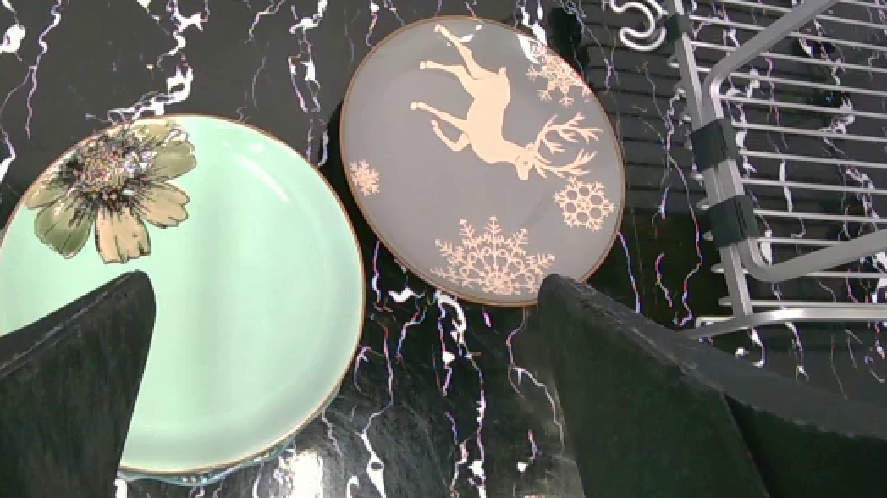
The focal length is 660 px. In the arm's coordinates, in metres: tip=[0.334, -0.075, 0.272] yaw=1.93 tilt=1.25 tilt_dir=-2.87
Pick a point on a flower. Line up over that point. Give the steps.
Flower: pixel (110, 183)
Spot straight below the gripper: (234, 393)
Offset right in the image: about -0.081 m
Offset up in the image: about 0.111 m
Image right, in the arm's axes = (cos(yaw), sin(yaw)) = (cos(1.93), sin(1.93)) = (-0.352, 0.936)
Image up, in the arm's axes = (-sin(yaw), cos(yaw)) = (-0.936, -0.352)
Move = offset right * image right + offset up * image up = -0.081 * (-0.352, 0.936) + 0.111 * (-0.936, -0.352) = (-0.075, -0.115) m
Target = tip + move = (0.334, -0.075) + (-0.075, -0.115) = (0.259, -0.190) m
Distance to move = sqrt((-0.075)^2 + (-0.115)^2) = 0.137 m
Lined up already (within 0.02 m)? 0.137 >= 0.02, so no
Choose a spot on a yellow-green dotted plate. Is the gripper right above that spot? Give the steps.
Yellow-green dotted plate: pixel (200, 202)
Spot straight below the gripper: (234, 393)
Offset right in the image: about -0.030 m
Offset up in the image: about 0.108 m
Image right, in the arm's axes = (cos(yaw), sin(yaw)) = (cos(1.93), sin(1.93)) = (-0.352, 0.936)
Image up, in the arm's axes = (-sin(yaw), cos(yaw)) = (-0.936, -0.352)
Move = offset right * image right + offset up * image up = -0.030 * (-0.352, 0.936) + 0.108 * (-0.936, -0.352) = (-0.091, -0.066) m
Target = tip + move = (0.334, -0.075) + (-0.091, -0.066) = (0.243, -0.141) m
Distance to move = sqrt((-0.091)^2 + (-0.066)^2) = 0.112 m
Lined up (within 0.02 m)? 0.112 >= 0.02, so no
